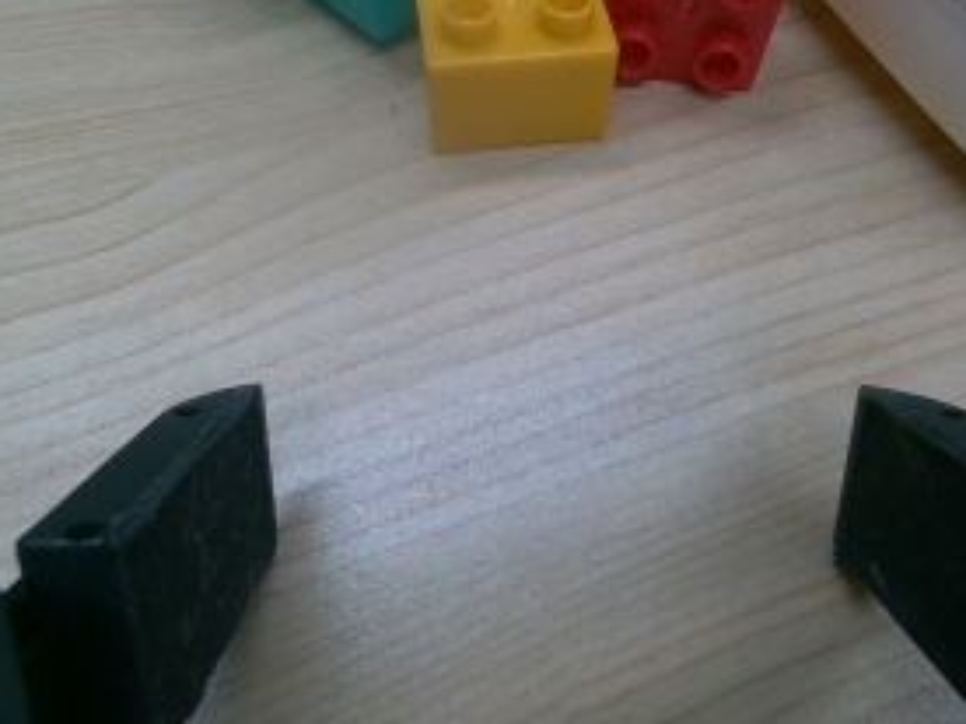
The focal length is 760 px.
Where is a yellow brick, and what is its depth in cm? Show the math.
Position in the image: (516, 29)
Endpoints: (425, 61), (613, 44)
Apparent size = sqrt((613 - 425)^2 + (61 - 44)^2) = 189 px
Physical size ≈ 3.1 cm
Distance from the camera = focal length * physical size / apparent size = 760 * 3.1 / 189 = 12.5 cm
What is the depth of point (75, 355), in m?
0.12
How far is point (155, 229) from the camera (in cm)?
12.9
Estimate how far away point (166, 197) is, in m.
0.13
